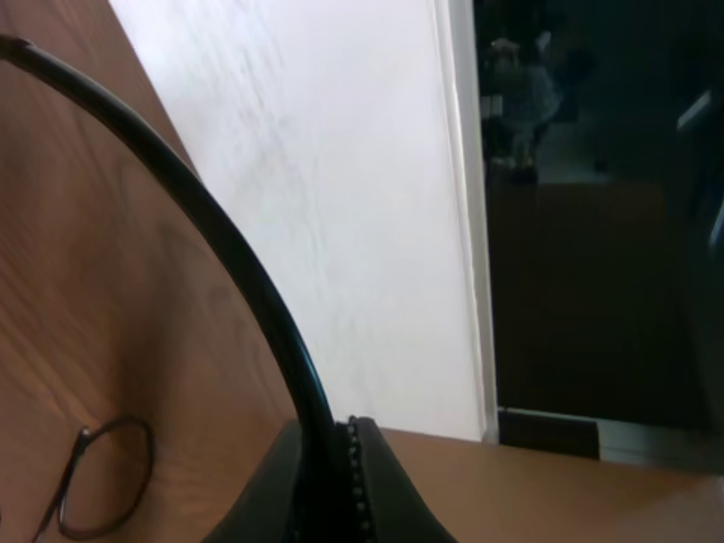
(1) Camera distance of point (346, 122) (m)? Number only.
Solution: 0.560
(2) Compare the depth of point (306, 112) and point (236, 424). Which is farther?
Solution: point (236, 424)
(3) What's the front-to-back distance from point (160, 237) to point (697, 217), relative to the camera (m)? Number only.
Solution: 0.214
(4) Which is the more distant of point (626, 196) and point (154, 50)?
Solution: point (626, 196)
